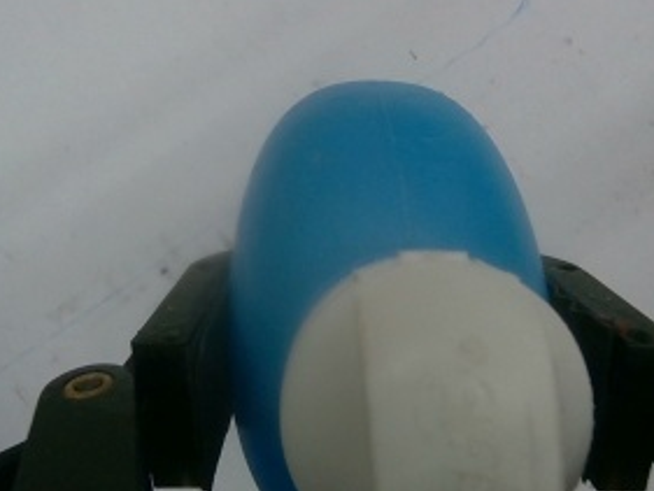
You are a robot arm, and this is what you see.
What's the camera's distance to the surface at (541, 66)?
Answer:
Somewhere near 24.4cm.
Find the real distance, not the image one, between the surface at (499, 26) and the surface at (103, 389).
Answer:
24.4cm
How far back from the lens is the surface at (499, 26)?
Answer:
It's roughly 24.4cm from the lens.
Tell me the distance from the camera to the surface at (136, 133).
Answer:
23.7cm, roughly.
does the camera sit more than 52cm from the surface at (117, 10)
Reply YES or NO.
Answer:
NO.
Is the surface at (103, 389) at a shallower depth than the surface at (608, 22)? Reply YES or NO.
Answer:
YES.
